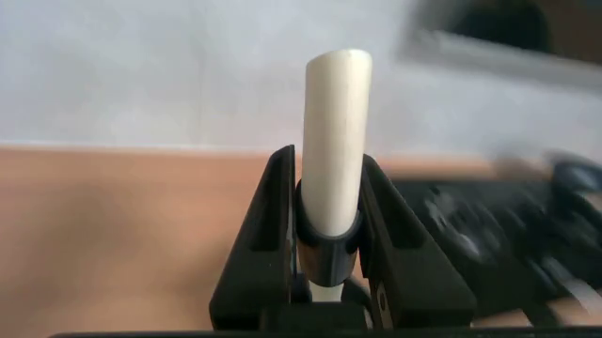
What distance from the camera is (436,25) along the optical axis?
0.679 m

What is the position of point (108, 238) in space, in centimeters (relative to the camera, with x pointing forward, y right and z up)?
(52.4, -33.1, -11.4)

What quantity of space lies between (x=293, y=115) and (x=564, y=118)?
3.128ft

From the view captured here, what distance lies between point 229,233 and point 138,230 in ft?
0.532

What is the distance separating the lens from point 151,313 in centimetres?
46.0

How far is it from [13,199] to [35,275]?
0.166 meters

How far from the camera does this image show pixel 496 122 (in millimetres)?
1015

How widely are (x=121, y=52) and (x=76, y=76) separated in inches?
4.17

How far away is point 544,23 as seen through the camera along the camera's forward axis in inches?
26.37

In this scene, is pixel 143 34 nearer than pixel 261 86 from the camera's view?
Yes

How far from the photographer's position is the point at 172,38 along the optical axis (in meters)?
0.579

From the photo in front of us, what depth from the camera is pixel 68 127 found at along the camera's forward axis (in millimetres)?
660

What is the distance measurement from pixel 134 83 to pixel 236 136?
0.259 metres

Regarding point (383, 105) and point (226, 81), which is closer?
point (226, 81)

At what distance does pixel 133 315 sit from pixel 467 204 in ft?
2.850

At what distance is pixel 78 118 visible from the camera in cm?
65.1

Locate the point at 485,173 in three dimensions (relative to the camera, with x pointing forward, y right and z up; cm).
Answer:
(105.6, 65.2, -0.2)

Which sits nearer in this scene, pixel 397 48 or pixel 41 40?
pixel 41 40

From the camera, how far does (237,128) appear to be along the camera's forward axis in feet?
2.519

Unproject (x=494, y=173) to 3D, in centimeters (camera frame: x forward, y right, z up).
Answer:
(105.9, 68.5, -0.2)

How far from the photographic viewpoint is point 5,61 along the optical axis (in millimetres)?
539
